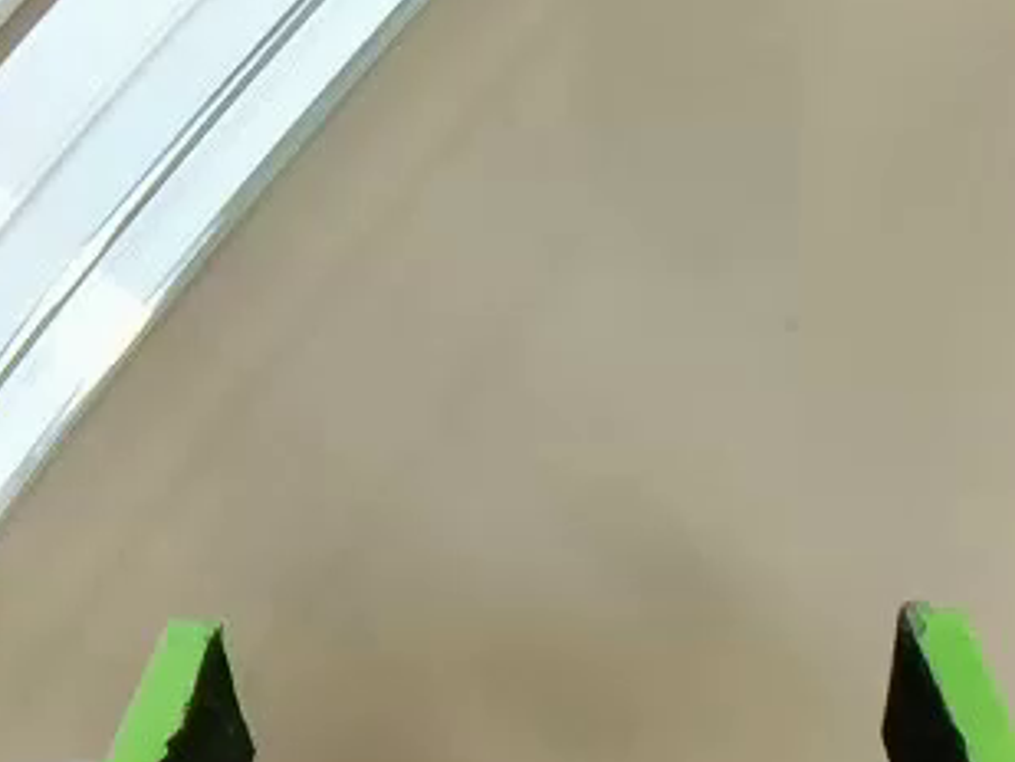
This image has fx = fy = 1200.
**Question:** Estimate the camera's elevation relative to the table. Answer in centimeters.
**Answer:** Approx. 25.4 centimetres.

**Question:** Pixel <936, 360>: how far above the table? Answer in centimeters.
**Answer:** Approx. 0.0 centimetres.

